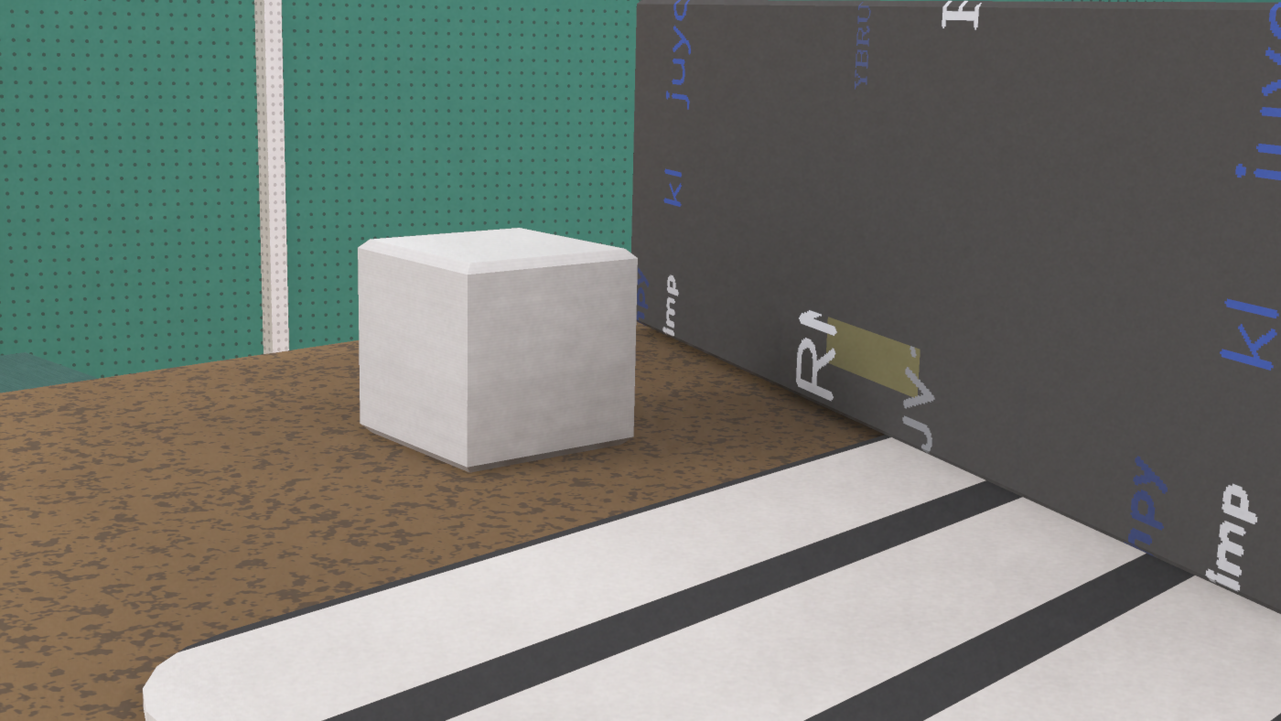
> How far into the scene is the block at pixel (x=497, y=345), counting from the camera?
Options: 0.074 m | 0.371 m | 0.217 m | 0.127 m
0.217 m
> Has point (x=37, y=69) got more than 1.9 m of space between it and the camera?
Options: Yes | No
Yes
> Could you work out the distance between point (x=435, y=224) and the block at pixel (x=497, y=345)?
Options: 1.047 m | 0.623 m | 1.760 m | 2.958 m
2.958 m
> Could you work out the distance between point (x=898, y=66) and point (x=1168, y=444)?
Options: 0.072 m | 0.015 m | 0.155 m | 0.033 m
0.072 m
